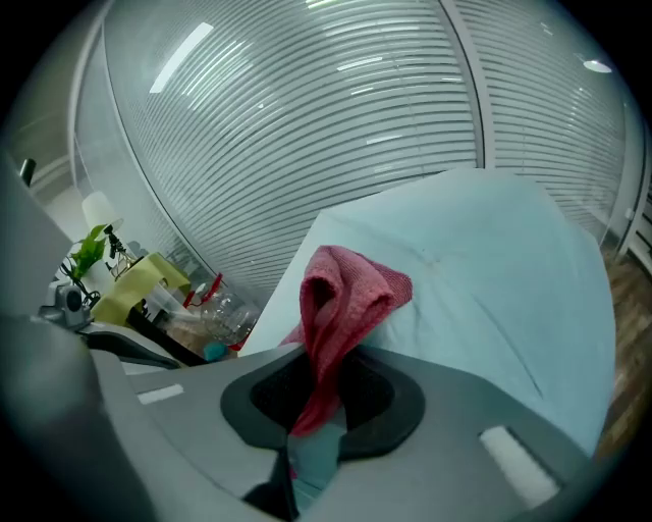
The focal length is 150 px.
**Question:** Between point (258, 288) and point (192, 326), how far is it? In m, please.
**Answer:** approx. 1.294 meters

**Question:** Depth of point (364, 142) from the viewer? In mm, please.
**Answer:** approx. 299 millimeters

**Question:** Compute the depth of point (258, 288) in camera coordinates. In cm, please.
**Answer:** approx. 74.8 centimeters

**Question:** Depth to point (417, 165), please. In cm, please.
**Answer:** approx. 30.5 centimeters

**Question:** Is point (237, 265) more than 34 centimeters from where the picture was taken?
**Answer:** yes

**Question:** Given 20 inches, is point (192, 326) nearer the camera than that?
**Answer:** no

